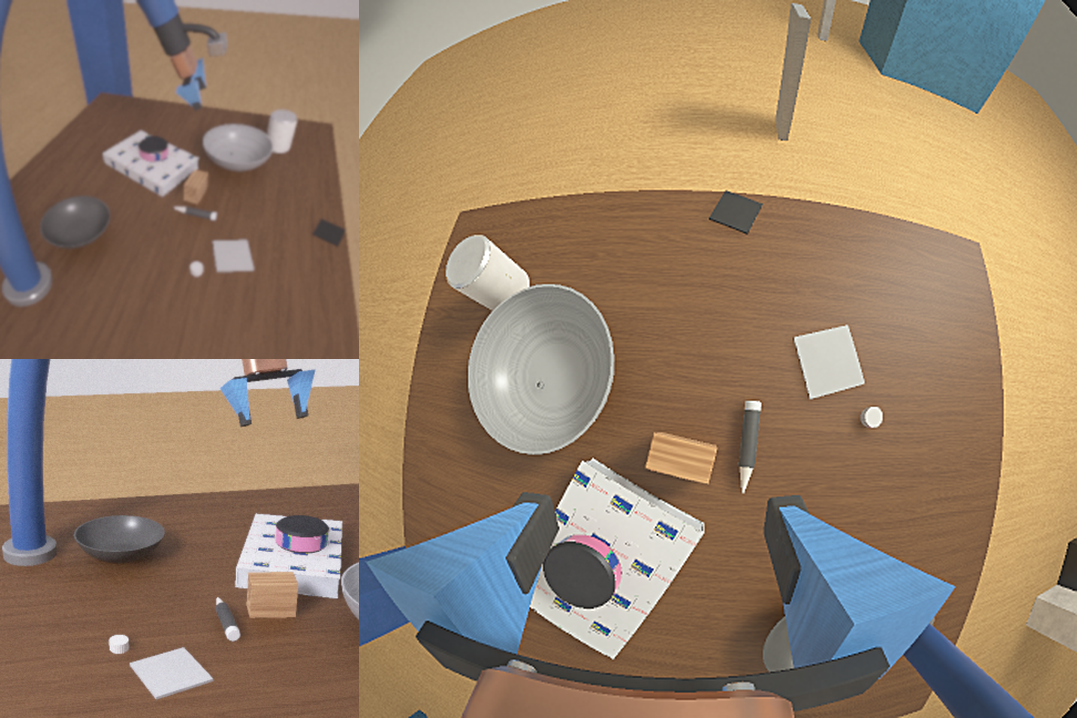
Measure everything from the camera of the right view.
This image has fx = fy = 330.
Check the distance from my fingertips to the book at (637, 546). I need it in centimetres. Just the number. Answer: 27.6
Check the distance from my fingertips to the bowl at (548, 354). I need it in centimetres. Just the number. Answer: 35.6
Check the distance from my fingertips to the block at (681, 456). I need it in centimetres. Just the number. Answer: 22.5
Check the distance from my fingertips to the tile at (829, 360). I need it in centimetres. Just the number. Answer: 33.6
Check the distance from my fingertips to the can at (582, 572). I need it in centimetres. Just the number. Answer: 27.4
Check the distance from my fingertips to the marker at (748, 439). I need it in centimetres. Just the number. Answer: 26.8
